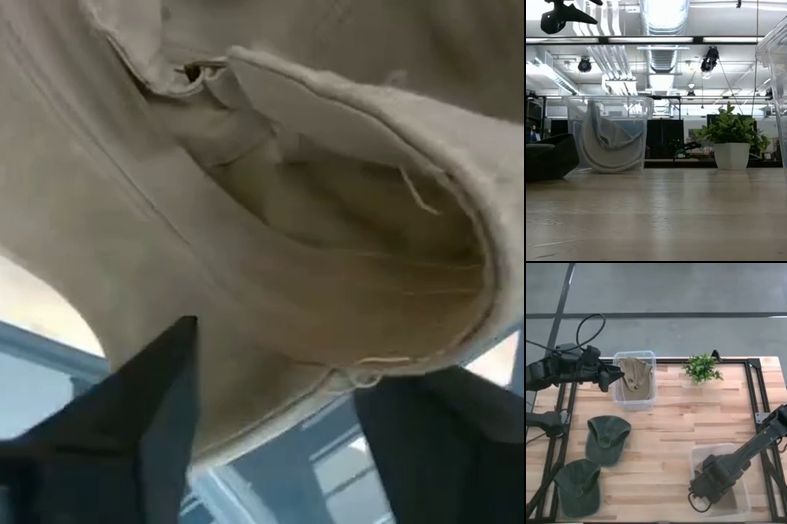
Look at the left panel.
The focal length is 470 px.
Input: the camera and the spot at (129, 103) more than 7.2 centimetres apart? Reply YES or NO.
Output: YES.
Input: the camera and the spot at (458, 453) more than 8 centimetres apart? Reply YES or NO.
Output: NO.
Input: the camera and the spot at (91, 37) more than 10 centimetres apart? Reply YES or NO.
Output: YES.
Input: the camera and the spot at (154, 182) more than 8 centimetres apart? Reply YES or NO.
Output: YES.
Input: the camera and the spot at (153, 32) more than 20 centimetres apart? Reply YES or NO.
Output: NO.
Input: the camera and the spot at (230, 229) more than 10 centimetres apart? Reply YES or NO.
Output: YES.
